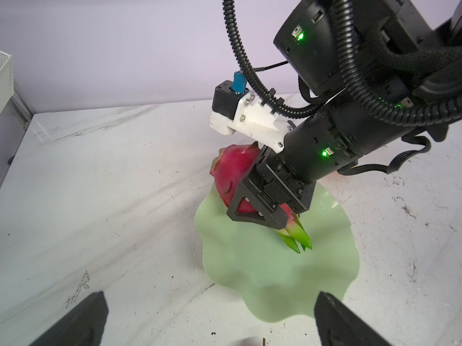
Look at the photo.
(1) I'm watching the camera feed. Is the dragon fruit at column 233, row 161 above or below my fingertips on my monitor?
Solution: above
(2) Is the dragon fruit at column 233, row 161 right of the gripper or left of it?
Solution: right
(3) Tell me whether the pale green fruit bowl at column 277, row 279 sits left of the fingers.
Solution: no
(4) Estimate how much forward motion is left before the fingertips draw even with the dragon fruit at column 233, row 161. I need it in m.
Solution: 0.184 m
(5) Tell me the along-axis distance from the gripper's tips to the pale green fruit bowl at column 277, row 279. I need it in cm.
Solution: 16.1 cm
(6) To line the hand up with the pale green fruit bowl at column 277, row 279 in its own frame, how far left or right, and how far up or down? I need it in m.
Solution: right 0.099 m / down 0.171 m
